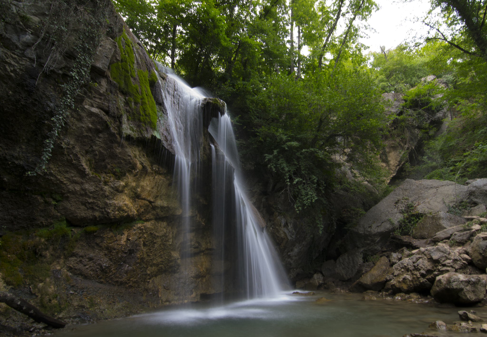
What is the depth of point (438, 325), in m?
4.223
